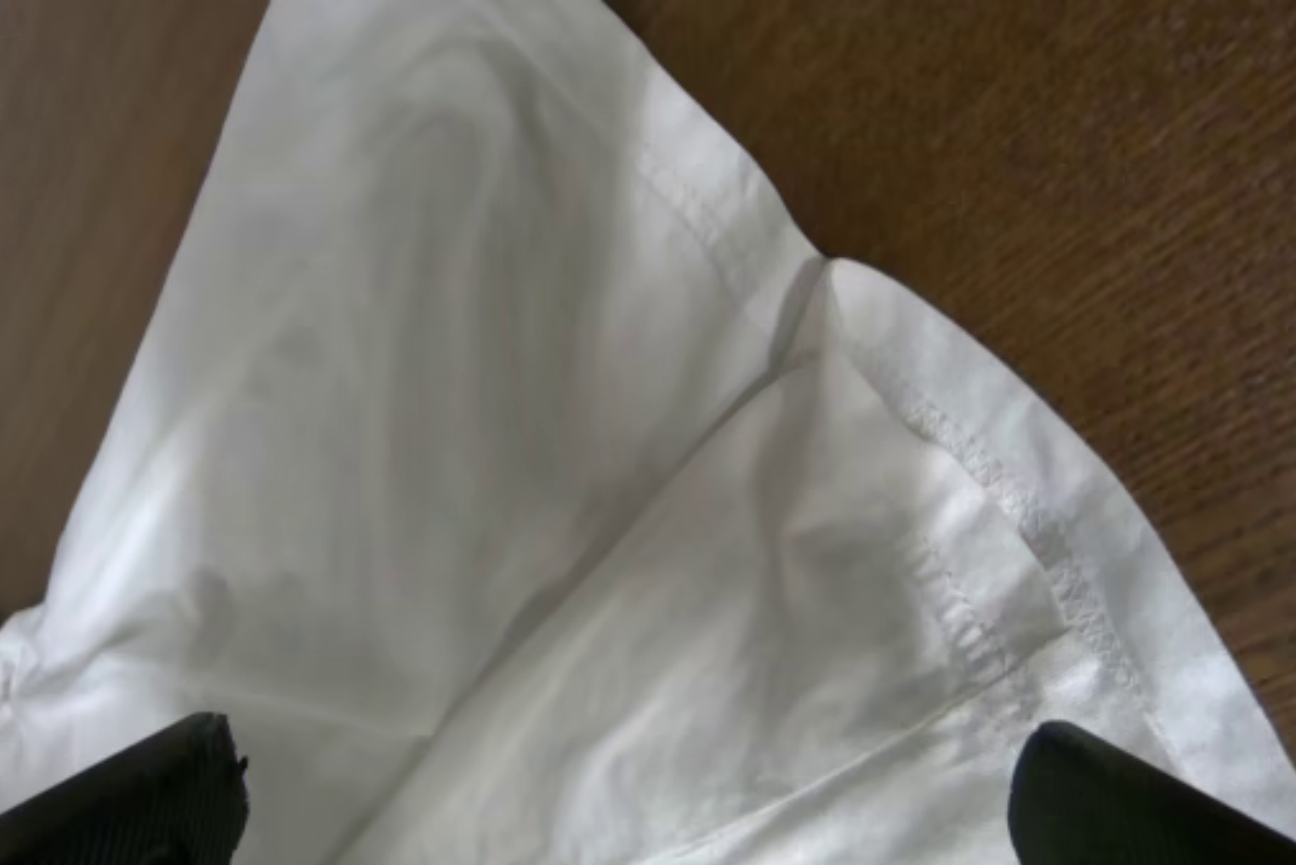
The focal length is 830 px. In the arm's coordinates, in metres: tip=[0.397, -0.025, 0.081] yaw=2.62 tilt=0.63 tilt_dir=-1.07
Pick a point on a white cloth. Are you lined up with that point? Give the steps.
White cloth: at (631, 562)
Going straight down, the gripper lands at: (860, 586)
Gap right in the picture ≈ -0.055 m
Gap up in the picture ≈ -0.002 m
Picture right, in the arm's axes = (cos(yaw), sin(yaw)) = (cos(2.62), sin(2.62)) = (-0.867, 0.498)
Picture up, in the arm's axes = (-sin(yaw), cos(yaw)) = (-0.498, -0.867)
Move = gap right · picture right + gap up · picture up = -0.055 · (-0.867, 0.498) + (-0.002) · (-0.498, -0.867) = (0.049, -0.026) m
Goal = tip + move = (0.397, -0.025) + (0.049, -0.026) = (0.446, -0.051) m
Length of the move = √(0.049² + (-0.026)²) = 0.055 m
Lined up (within 0.02 m)? 0.055 ≥ 0.02, so no
